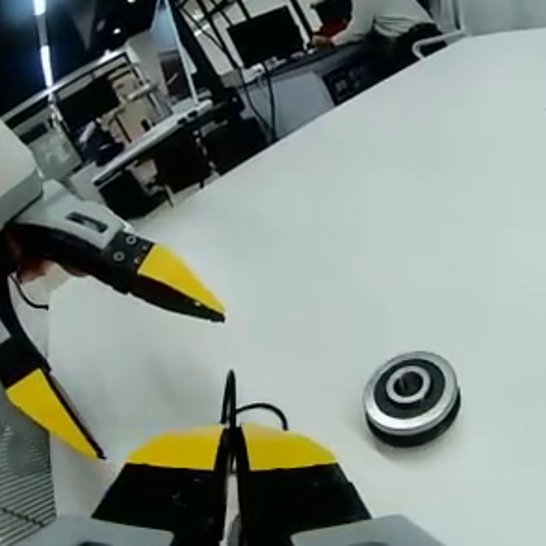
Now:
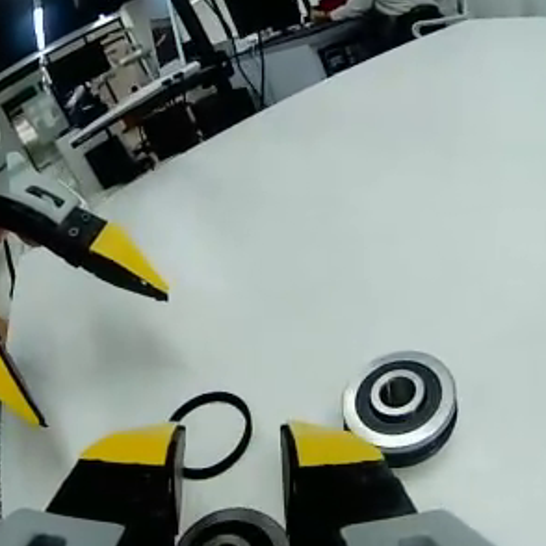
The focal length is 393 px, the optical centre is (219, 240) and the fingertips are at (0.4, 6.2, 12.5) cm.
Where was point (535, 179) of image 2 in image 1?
[527, 193]
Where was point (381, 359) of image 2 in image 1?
[395, 358]
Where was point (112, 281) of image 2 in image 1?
[163, 305]
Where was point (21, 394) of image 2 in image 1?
[75, 425]
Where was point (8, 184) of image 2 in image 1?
[46, 213]
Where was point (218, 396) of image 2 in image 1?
[257, 406]
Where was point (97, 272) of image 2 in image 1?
[147, 297]
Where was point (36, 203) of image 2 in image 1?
[77, 230]
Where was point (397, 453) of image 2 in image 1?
[408, 434]
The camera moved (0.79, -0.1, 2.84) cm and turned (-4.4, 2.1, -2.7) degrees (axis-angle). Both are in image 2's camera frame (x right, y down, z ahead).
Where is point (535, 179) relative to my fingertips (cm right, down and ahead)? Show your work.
In image 1: (527, 193)
Lens distortion: too large to triangulate
Depth by eye ≈ 19.7 cm
Right of the camera ≈ 21.0 cm
Down from the camera ≈ -4.1 cm
Offset = (right, down, depth) − fingertips = (21.0, -4.1, 19.7) − (0.4, 6.2, 12.5) = (20.6, -10.3, 7.2) cm
Between the fingers? no
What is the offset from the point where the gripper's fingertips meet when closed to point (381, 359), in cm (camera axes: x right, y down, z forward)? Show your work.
In image 1: (395, 358)
Lens distortion: too large to triangulate
Depth by eye ≈ 13.5 cm
Right of the camera ≈ 6.1 cm
Down from the camera ≈ 4.5 cm
Offset = (right, down, depth) − fingertips = (6.1, 4.5, 13.5) − (0.4, 6.2, 12.5) = (5.7, -1.7, 1.0) cm
Between the fingers? no
